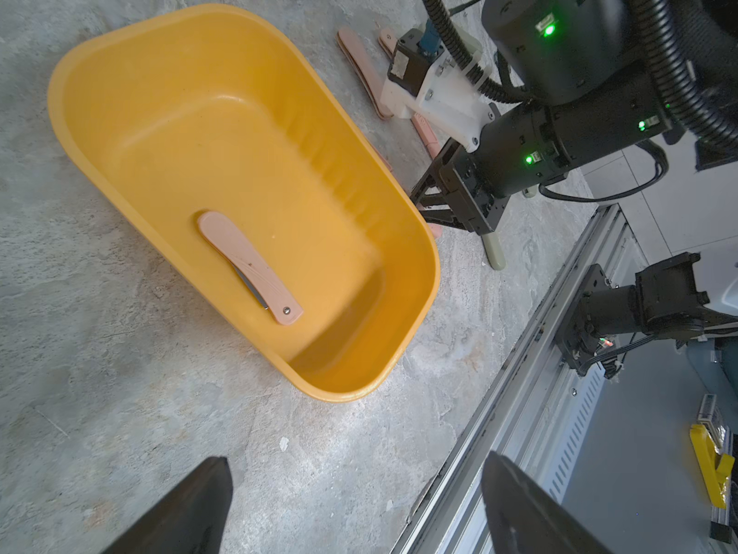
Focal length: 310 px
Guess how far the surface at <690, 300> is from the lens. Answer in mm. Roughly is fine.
Roughly 366 mm
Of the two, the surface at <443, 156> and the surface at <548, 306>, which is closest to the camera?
The surface at <443, 156>
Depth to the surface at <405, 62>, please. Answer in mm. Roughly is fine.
Roughly 261 mm
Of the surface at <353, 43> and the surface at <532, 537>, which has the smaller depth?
The surface at <532, 537>
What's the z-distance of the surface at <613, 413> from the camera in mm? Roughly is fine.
Roughly 468 mm
